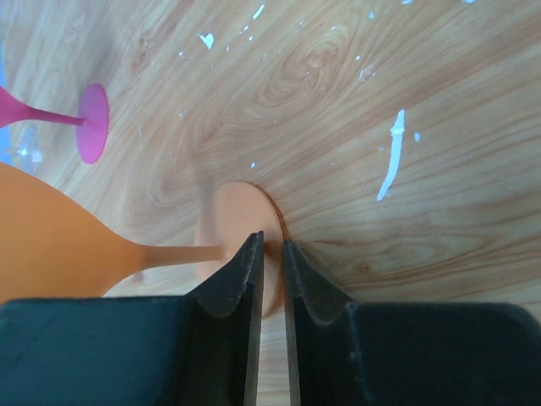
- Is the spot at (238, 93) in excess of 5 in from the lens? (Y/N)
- Y
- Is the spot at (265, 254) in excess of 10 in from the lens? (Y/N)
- N
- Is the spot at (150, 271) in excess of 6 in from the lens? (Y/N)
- Y
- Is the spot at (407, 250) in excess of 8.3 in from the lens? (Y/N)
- N
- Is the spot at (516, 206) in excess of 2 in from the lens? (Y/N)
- Y
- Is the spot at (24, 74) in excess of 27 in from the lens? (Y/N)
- N
